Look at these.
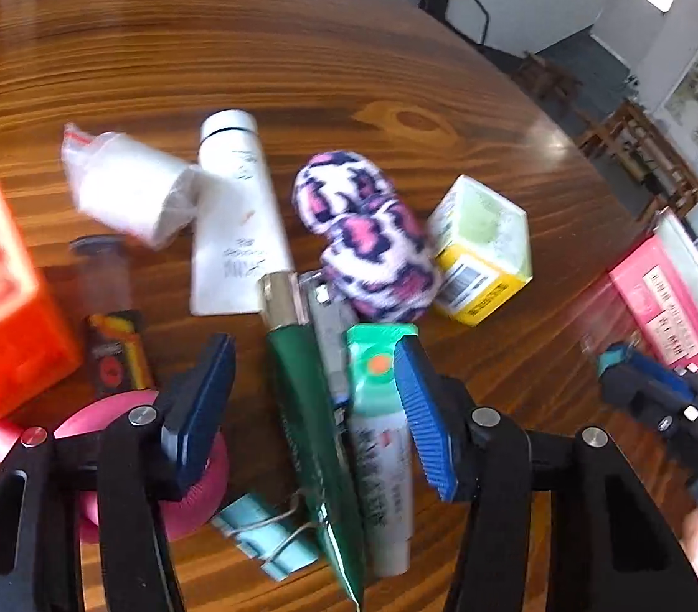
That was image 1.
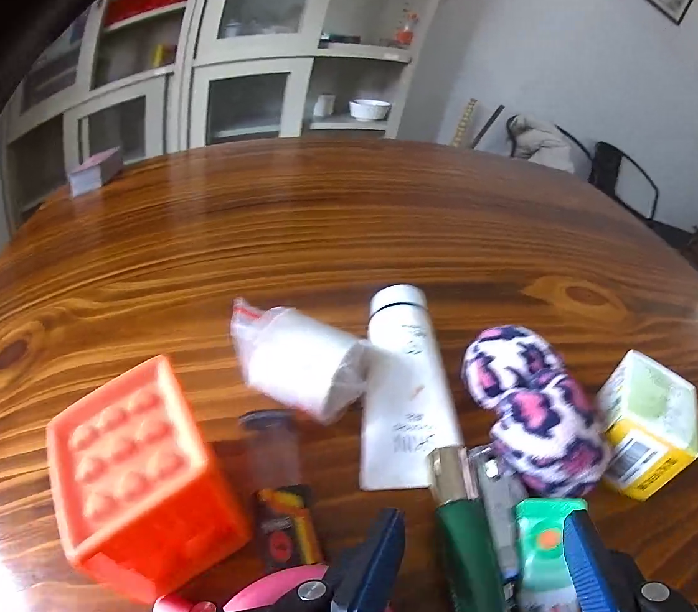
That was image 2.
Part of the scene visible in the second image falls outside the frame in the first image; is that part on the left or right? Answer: left
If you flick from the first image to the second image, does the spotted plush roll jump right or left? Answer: right
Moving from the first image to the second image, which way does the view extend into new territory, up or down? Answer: up
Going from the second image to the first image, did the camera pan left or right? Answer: right
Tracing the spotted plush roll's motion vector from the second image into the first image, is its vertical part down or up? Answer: up
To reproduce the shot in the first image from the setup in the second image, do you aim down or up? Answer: down
